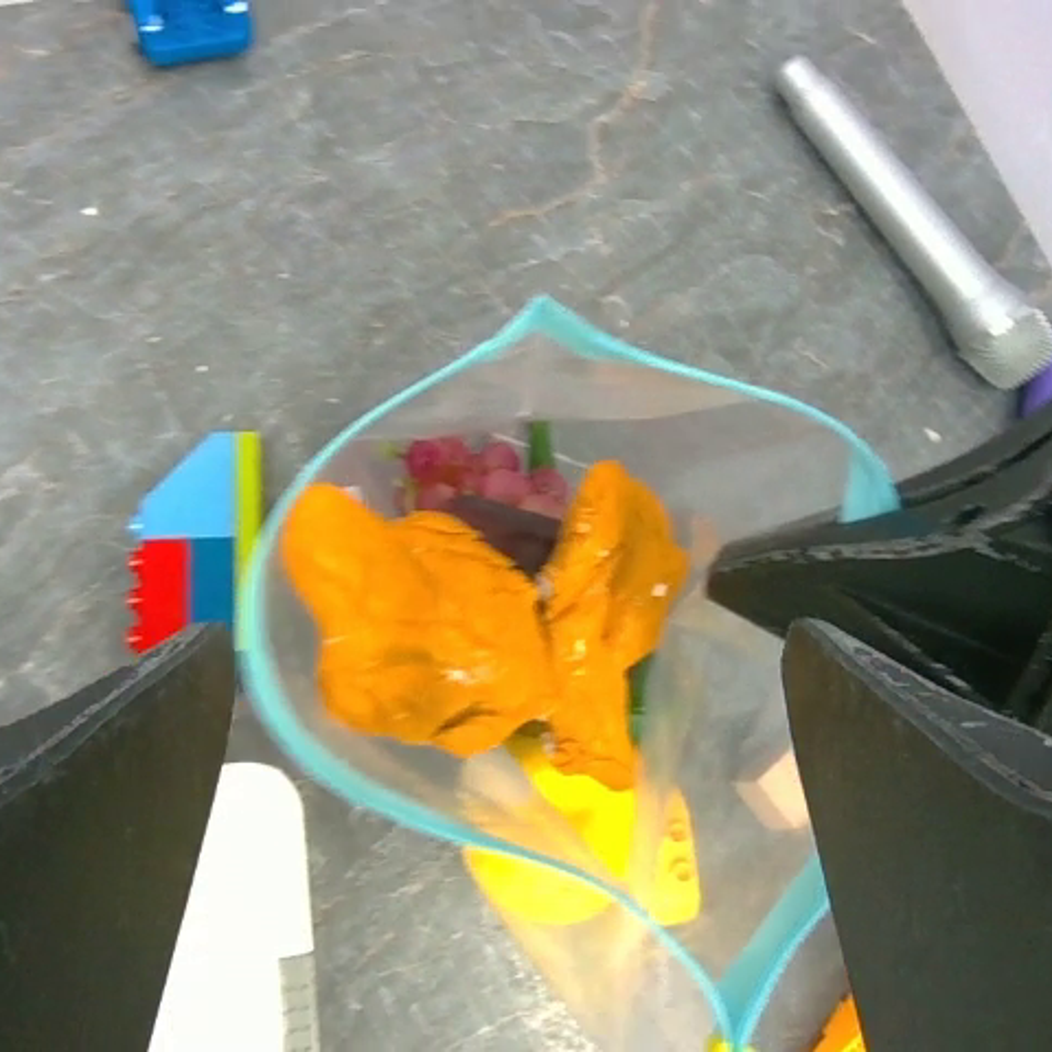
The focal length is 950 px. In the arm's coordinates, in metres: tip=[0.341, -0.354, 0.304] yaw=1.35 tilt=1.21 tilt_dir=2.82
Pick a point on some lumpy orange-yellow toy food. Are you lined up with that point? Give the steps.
Lumpy orange-yellow toy food: pixel (463, 656)
Going straight down, the gripper lands at: (420, 717)
Error right in the picture ~ 0.010 m
Error up in the picture ~ 0.016 m
Picture right, in the arm's axes = (cos(yaw), sin(yaw)) = (cos(1.35), sin(1.35)) = (0.219, 0.976)
Picture up, in the arm's axes = (-sin(yaw), cos(yaw)) = (-0.976, 0.219)
Move = error right * picture right + error up * picture up = 0.010 * (0.219, 0.976) + 0.016 * (-0.976, 0.219) = (-0.013, 0.013) m
Goal = tip + move = (0.341, -0.354) + (-0.013, 0.013) = (0.328, -0.341) m
Length of the move = sqrt((-0.013)**2 + 0.013**2) = 0.018 m
Lined up (within 0.02 m)? 0.018 < 0.02, so yes
